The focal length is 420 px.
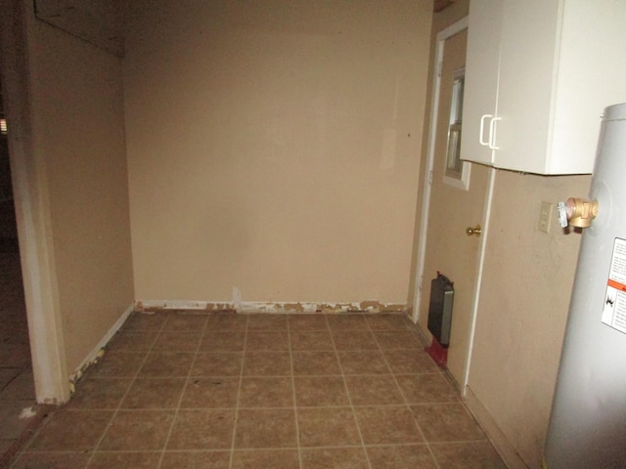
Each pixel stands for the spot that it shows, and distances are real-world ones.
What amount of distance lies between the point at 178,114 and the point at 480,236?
2.23 m

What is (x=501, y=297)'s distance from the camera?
1971 mm

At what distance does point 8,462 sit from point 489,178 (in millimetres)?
2534

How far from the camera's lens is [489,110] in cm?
169

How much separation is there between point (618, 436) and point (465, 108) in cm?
143

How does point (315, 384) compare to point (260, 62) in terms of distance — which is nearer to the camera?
point (315, 384)

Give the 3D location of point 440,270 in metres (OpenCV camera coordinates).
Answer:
(0.84, 0.24, 2.76)

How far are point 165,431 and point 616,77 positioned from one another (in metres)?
2.30

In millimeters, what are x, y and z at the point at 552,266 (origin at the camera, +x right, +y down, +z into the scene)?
(925, 123, 1612)

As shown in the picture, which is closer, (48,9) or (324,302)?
(48,9)

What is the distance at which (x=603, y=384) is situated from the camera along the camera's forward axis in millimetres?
998

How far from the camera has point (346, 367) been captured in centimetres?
262

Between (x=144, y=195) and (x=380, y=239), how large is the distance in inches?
73.1

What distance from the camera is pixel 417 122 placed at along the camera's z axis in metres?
3.17

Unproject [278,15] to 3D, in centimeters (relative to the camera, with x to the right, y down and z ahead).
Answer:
(-25, -155, 295)

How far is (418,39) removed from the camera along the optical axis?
3.04m

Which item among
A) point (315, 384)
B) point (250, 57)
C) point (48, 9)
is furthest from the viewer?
point (250, 57)

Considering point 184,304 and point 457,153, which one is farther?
point 184,304

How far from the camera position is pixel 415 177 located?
129 inches

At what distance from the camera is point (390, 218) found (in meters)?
3.32

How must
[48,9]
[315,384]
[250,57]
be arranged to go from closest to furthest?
[48,9] → [315,384] → [250,57]

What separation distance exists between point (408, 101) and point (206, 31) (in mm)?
1538

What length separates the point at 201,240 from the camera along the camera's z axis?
3254 mm
